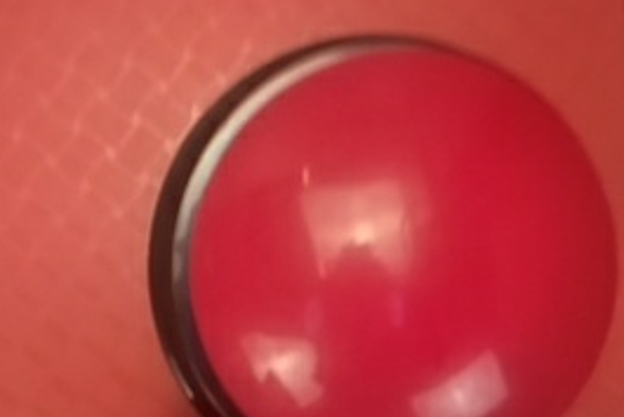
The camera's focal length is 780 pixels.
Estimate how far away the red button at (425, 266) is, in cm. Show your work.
Real span ≈ 7.3 cm
Opposite edges: (170, 266), (615, 266)
Apparent span = 615 − 170 = 445 px
Depth = focal length × real span / apparent span = 780 × 7.3 / 445 = 12.8 cm
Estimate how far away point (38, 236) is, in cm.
15.2
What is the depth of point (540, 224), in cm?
12.3
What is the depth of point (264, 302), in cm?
11.8
